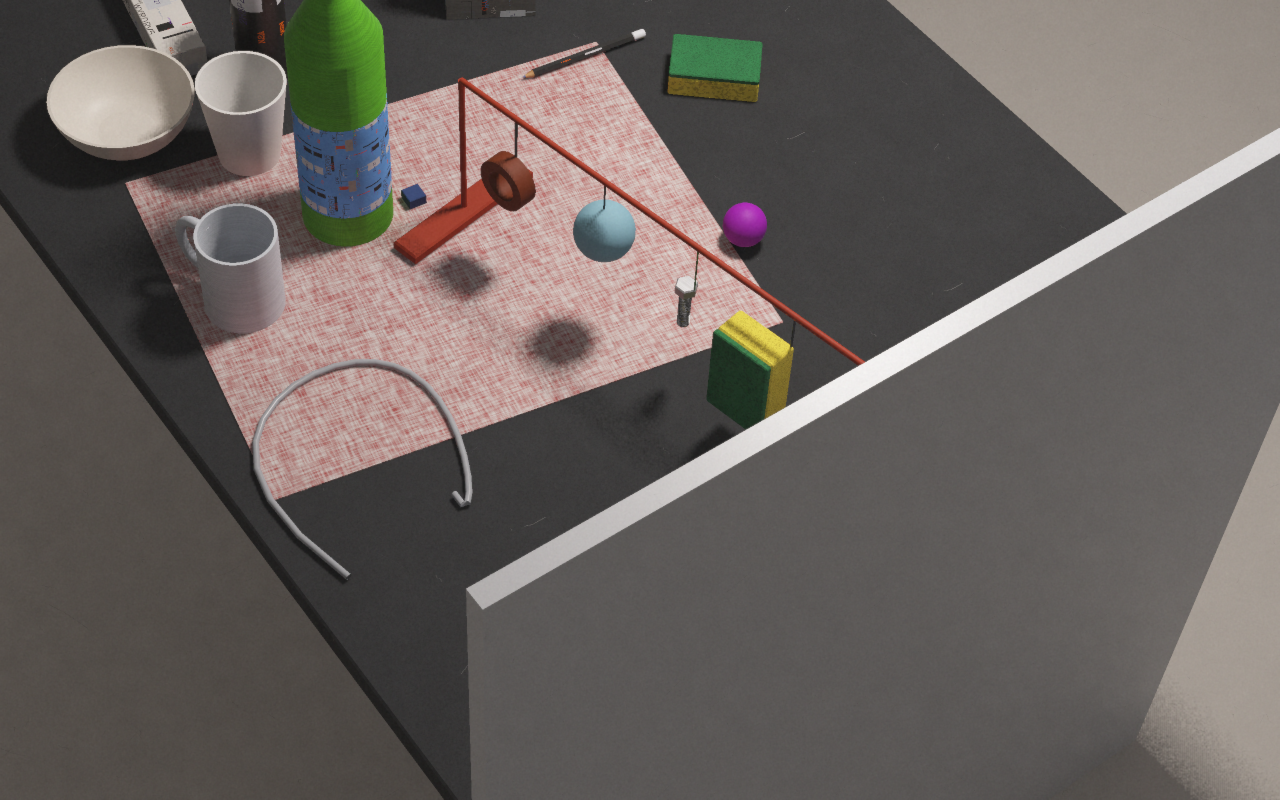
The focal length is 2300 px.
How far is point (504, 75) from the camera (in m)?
2.361
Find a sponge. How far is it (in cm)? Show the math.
Position in the image: (748, 371)
Endpoints: (710, 365), (789, 376)
Size in pixels = √((789 − 710)² + (376 − 365)²) = 80 px
Physical size ≈ 7.2 cm
Distance = focal length × physical size / size in pixels = 2300 × 7.2 / 80 = 207.0 cm
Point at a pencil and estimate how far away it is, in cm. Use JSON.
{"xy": [586, 53], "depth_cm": 237.5}
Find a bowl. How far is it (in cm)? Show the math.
Position in the image: (121, 101)
Endpoints: (47, 103), (192, 103)
Size in pixels = 192 − 47 = 145 px
Physical size ≈ 13.9 cm
Distance = focal length × physical size / size in pixels = 2300 × 13.9 / 145 = 220.5 cm
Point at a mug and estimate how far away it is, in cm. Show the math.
Position in the image: (228, 282)
Endpoints: (219, 207), (254, 331)
Size in pixels = √((254 − 219)² + (331 − 207)²) = 129 px
Physical size ≈ 11.8 cm
Distance = focal length × physical size / size in pixels = 2300 × 11.8 / 129 = 210.4 cm
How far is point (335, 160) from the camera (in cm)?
211.4
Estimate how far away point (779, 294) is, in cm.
219.6
